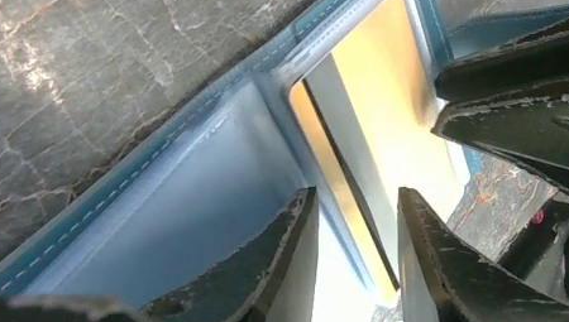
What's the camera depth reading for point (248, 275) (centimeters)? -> 9.0
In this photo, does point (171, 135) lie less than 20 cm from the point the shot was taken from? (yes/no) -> Yes
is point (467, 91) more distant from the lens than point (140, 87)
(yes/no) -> Yes
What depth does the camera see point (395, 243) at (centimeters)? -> 17.6
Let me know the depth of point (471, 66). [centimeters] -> 16.8
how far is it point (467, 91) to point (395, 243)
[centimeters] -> 5.5
